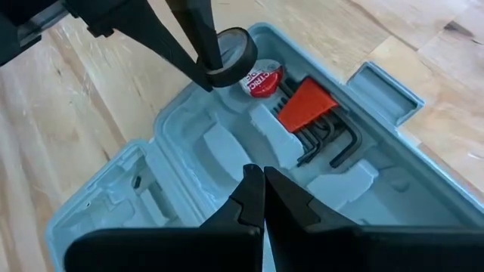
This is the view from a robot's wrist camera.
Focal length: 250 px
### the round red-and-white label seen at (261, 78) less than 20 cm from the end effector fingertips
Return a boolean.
true

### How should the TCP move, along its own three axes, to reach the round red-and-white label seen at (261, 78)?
right by 0.3 cm, up by 3.2 cm and forward by 9.0 cm

